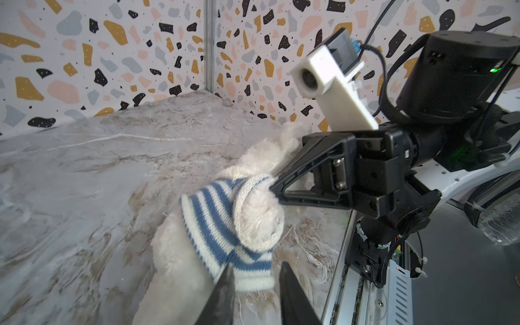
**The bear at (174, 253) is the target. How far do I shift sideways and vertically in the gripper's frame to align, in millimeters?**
66mm to the left / 36mm down

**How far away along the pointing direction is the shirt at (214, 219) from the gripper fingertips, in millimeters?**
60mm

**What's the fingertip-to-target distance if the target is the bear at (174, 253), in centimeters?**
8.8cm

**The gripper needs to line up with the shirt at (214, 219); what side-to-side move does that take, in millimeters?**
34mm to the left

